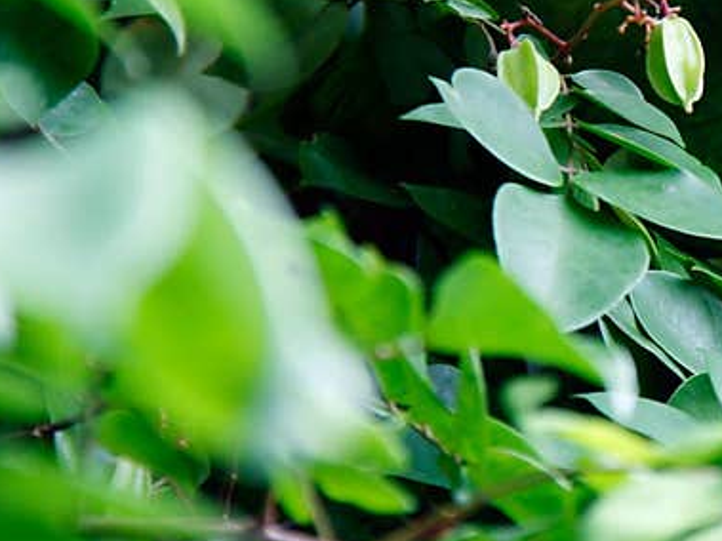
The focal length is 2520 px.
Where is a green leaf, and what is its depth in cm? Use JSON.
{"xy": [155, 275], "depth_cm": 28.3}
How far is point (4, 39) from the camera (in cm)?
44.1
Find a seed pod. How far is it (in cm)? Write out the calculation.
Location: (675, 61)
Opposite edges: (669, 16), (686, 113)
Size in pixels = √((686 − 669)² + (113 − 16)²) = 98 px
Actual size ≈ 1.9 cm
Distance from the camera = focal length × actual size / size in pixels = 2520 × 1.9 / 98 = 48.9 cm
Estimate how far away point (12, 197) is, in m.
0.277
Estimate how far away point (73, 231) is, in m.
0.277
